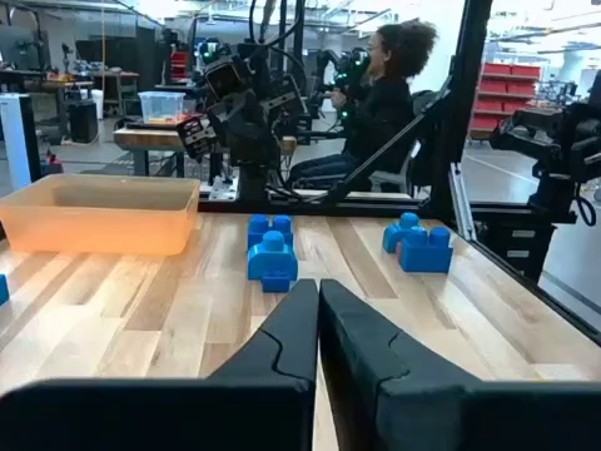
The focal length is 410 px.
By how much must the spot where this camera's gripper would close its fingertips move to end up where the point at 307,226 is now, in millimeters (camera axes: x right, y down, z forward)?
(6, -19, 603)

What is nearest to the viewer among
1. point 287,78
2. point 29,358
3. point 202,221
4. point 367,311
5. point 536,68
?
point 367,311

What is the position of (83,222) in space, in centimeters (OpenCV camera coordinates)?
(-28.9, -0.4, 52.6)

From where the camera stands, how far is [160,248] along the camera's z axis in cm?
55.4

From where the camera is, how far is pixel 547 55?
4.40 m

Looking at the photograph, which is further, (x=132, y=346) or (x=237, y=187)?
(x=237, y=187)

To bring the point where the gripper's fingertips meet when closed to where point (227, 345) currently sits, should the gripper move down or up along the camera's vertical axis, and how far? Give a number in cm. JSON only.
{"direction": "down", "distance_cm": 9.4}

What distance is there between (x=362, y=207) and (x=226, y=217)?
10.08 inches

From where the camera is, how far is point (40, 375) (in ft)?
1.06

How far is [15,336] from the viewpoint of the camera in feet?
1.20

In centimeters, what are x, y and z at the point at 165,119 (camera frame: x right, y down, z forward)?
(-65.1, -51.0, 193.4)

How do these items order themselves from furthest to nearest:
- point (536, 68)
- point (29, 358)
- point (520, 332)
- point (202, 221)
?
point (536, 68)
point (202, 221)
point (520, 332)
point (29, 358)

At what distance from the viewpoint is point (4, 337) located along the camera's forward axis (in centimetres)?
36.2

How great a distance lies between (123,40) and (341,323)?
5193 millimetres

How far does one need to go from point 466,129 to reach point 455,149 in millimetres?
39

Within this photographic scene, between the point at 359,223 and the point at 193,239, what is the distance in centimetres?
29.7

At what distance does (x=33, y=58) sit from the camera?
4.29 m

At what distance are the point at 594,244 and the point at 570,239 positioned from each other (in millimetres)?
155

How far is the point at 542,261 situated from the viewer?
0.84m

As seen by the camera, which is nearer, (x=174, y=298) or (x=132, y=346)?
(x=132, y=346)

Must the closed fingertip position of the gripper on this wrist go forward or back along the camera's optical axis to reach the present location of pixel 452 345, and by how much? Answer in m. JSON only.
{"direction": "forward", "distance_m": 0.301}

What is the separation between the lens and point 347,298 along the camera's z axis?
0.302 feet

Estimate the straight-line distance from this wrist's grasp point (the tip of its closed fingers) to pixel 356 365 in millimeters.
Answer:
40

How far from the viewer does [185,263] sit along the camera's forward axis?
0.54 metres

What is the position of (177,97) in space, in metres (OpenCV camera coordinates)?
(-0.612, -0.635, 1.987)

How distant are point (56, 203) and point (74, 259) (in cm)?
21.9

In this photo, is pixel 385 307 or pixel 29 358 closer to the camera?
pixel 29 358
